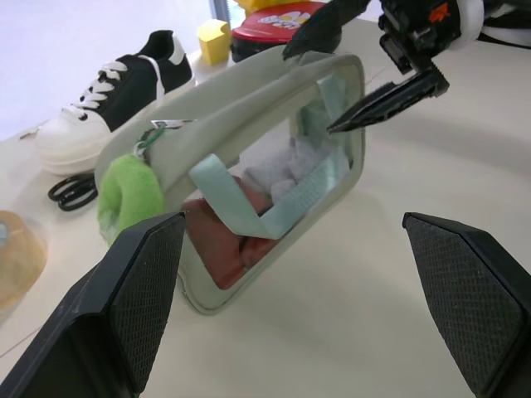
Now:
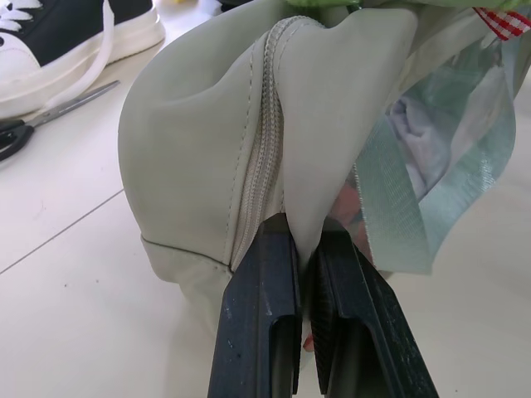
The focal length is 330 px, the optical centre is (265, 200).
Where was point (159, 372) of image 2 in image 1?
[207, 358]
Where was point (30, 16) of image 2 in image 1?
[105, 97]
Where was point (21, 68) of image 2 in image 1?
[98, 134]
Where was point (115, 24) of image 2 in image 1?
[165, 94]
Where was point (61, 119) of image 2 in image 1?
hidden
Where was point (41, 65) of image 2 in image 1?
[111, 130]
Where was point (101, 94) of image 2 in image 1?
hidden
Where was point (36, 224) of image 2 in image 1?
hidden
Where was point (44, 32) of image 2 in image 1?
[114, 107]
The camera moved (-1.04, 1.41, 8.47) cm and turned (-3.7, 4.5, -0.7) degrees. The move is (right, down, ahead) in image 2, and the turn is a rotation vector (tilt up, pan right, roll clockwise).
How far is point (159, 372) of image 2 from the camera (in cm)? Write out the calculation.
Same point in image 1: (207, 358)
Lens distortion: small
Corrected for the turn = (207, 358) rotated by (3.7, -4.5, 0.7) degrees = (180, 334)
Parallax in y = 334 - 372 = -38 px
Pixels from centre = 334 - 200 = 134 px
Depth = (focal length · move down - pixels from centre · move ahead) / parallax = (330 · 1.41 - 134 · 8.47) / (-38) = (465.3 - 1134.98) / (-38) = -669.68 / (-38) = 17.6 cm
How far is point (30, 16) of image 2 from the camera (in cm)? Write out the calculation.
Same point in image 1: (105, 97)
Lens distortion: small
Corrected for the turn = (105, 97) rotated by (3.7, -4.5, 0.7) degrees = (69, 66)
Parallax in y = 66 - 16 = 50 px
Pixels from centre = 66 - 200 = -134 px
Depth = (focal length · move down - pixels from centre · move ahead) / parallax = (330 · 1.41 - (-134) · 8.47) / 50 = (465.3 - (-1134.98)) / 50 = 1600.28 / 50 = 32.0 cm
